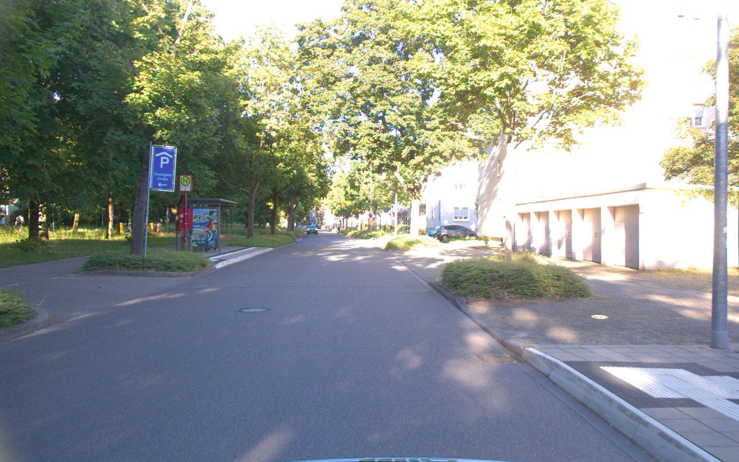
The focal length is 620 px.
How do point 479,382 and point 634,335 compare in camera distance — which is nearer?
point 479,382

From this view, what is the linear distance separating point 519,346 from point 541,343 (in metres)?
0.34

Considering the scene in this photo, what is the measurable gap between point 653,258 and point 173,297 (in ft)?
44.2

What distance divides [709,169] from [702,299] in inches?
571

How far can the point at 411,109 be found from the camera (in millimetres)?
36037

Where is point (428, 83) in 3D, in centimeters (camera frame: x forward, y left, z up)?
(1525, -130, 336)

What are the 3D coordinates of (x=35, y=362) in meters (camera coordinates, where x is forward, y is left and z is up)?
(7.81, 4.27, -1.61)

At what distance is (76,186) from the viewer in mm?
29105

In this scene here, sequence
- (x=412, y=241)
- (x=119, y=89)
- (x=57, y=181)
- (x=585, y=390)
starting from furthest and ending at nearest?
(x=412, y=241), (x=57, y=181), (x=119, y=89), (x=585, y=390)

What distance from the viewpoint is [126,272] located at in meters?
18.1

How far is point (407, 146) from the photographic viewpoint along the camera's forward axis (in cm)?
3574

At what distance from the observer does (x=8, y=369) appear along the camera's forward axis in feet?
24.4

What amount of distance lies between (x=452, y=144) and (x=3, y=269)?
2237 cm

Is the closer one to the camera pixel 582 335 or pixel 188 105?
pixel 582 335

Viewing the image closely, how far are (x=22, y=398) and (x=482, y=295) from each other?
28.4ft

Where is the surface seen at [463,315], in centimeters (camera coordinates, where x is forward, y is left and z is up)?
(1163, -164, -157)

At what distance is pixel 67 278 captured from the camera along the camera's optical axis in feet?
56.7

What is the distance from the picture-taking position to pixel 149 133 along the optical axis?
2013 cm

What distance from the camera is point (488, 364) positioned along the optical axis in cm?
771

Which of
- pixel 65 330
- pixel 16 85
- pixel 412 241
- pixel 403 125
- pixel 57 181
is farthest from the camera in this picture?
pixel 412 241

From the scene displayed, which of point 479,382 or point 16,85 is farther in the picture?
point 16,85

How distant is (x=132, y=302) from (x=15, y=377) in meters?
6.57

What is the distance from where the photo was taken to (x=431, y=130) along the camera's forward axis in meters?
39.3
